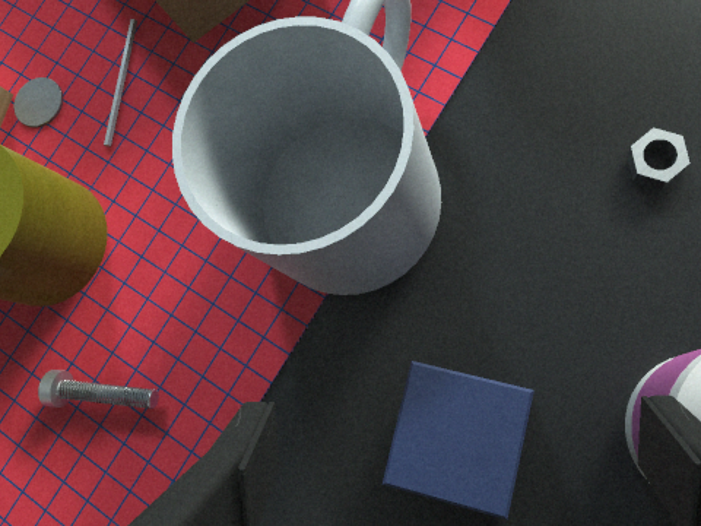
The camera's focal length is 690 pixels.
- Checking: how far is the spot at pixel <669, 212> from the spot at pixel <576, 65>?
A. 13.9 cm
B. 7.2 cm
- B
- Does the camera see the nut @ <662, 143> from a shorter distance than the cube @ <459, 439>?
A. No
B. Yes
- A
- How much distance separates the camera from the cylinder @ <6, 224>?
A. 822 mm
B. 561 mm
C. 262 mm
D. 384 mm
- C
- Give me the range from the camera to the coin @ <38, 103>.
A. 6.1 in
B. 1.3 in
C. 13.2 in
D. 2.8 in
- C
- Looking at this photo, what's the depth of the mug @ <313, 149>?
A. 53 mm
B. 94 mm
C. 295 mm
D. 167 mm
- C
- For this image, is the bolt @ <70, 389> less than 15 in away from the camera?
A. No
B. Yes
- B
